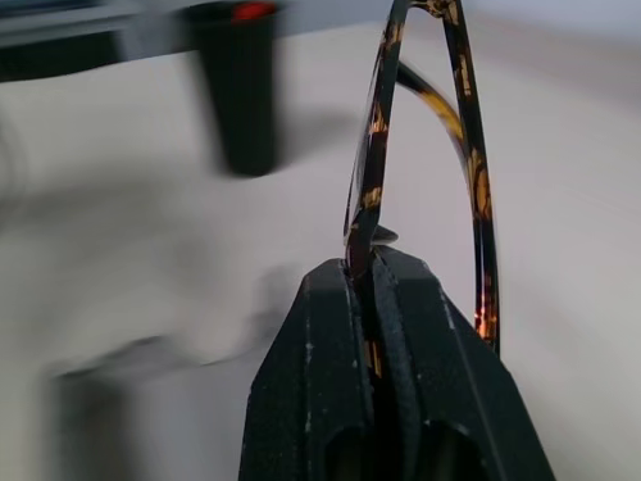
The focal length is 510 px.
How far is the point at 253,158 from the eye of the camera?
384 mm

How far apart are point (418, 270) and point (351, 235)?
0.55 inches

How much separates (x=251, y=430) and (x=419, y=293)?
30 mm

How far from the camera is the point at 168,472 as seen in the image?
0.635 feet

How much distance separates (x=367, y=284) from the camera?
8.5cm

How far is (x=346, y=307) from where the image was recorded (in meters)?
0.073

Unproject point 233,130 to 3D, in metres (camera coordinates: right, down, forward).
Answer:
(-0.063, -0.081, 0.371)

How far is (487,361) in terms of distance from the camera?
2.55 inches

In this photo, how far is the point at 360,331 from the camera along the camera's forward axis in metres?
0.069

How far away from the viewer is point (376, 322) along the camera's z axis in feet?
0.248

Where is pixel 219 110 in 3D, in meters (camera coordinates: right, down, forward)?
(-0.072, -0.093, 0.364)

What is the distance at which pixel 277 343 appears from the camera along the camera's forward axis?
70mm

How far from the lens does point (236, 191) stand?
38.1 centimetres

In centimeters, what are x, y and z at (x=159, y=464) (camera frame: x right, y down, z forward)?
(-6.3, 8.8, 19.6)

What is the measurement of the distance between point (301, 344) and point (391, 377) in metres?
0.013

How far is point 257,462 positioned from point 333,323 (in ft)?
0.068
